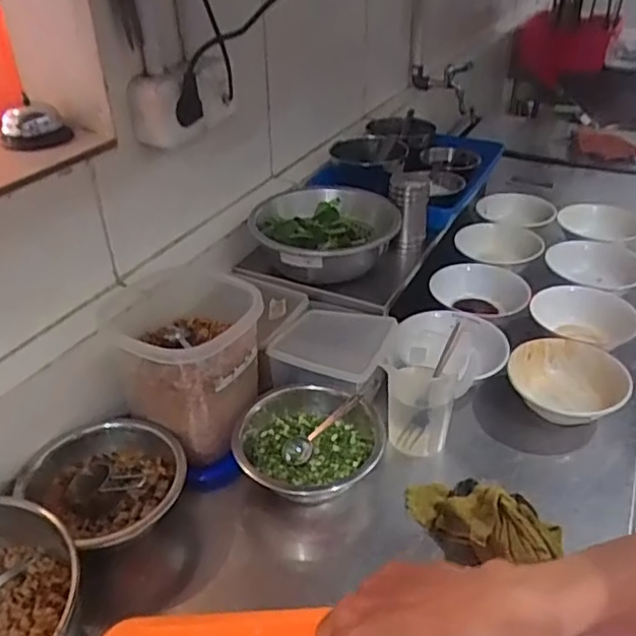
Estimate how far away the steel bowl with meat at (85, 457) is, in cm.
66.2
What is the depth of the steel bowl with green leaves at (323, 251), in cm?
90.4
